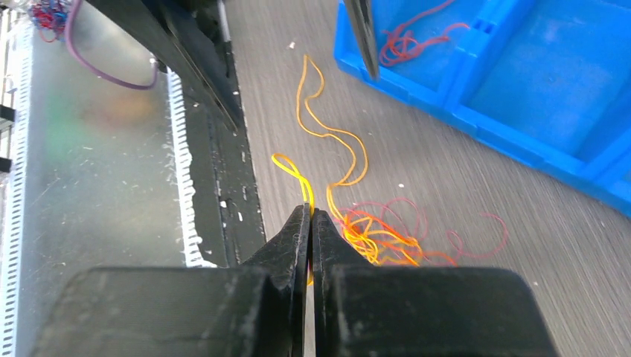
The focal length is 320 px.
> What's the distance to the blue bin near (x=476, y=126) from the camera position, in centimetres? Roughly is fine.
34cm
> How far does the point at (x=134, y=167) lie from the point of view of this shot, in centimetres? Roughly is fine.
53cm
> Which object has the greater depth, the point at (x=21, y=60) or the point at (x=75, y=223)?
The point at (x=21, y=60)
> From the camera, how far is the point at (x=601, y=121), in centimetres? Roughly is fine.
34cm
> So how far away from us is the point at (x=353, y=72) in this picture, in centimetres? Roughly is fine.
41cm
